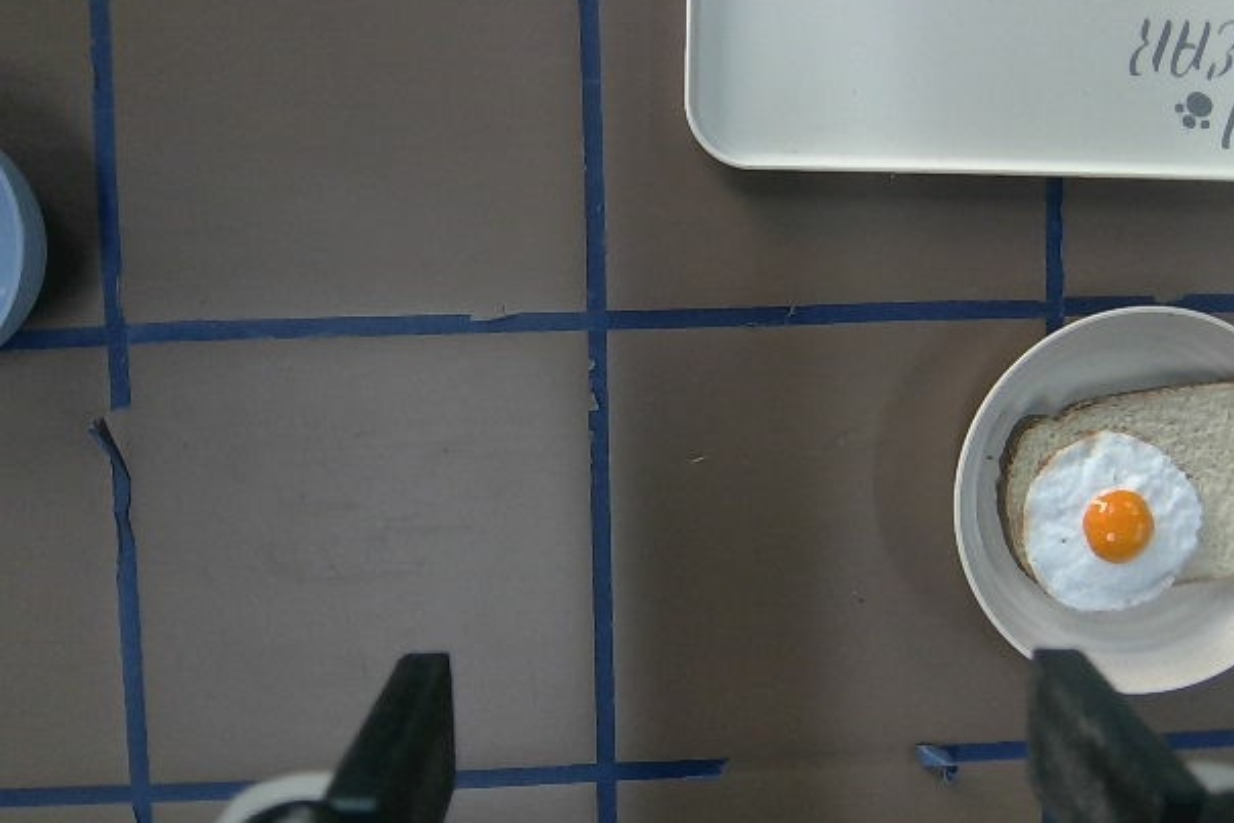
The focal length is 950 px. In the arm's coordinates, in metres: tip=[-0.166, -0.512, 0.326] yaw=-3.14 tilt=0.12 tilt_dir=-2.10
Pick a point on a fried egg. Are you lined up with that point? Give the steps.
Fried egg: pixel (1114, 515)
Spot straight below the gripper: (650, 443)
Gap right in the image ≈ 0.229 m
Gap up in the image ≈ -0.037 m
Image right, in the arm's axes = (cos(yaw), sin(yaw)) = (cos(-3.14), sin(-3.14)) = (-1.000, -0.002)
Image up, in the arm's axes = (-sin(yaw), cos(yaw)) = (0.002, -1.000)
Move = gap right × image right + gap up × image up = 0.229 × (-1.000, -0.002) + (-0.037) × (0.002, -1.000) = (-0.229, 0.037) m
Goal = tip + move = (-0.166, -0.512) + (-0.229, 0.037) = (-0.395, -0.475) m
Distance to move = √((-0.229)² + 0.037²) = 0.232 m
Lined up (within 0.02 m)? 0.232 ≥ 0.02, so no
